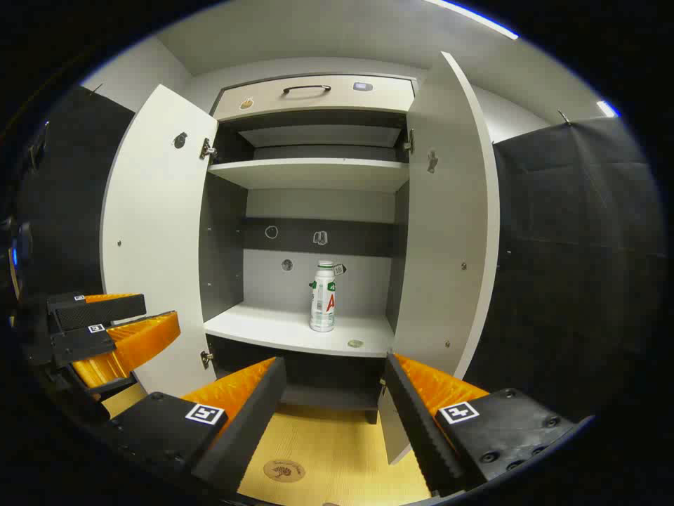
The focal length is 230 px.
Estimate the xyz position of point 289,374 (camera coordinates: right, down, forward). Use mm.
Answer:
(-137, 401, 557)

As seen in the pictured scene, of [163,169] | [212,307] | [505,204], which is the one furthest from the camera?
[505,204]

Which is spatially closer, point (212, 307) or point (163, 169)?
point (163, 169)

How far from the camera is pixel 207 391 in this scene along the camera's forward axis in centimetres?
8.1

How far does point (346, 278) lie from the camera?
0.66 m

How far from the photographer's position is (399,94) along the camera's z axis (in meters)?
0.38

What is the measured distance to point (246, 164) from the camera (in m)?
0.45

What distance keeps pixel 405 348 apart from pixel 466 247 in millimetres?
245

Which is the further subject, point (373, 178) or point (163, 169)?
point (373, 178)

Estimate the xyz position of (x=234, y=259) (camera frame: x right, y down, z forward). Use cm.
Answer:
(-31.0, 2.2, 62.6)

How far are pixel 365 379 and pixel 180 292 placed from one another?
0.56m

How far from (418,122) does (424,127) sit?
4.5 cm

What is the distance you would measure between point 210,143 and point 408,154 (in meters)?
0.45

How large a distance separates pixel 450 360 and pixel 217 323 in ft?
1.67

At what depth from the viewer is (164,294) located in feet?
1.07

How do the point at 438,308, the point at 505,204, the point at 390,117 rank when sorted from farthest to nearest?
the point at 505,204 > the point at 390,117 > the point at 438,308

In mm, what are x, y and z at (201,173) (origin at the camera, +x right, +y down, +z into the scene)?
(-303, -207, 409)

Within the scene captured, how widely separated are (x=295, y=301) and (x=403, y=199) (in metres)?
0.46

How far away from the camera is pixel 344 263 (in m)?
0.66

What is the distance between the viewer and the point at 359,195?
657mm

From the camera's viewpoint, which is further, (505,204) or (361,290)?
(505,204)

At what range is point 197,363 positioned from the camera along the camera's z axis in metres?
0.40

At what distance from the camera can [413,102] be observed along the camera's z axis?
0.33 m
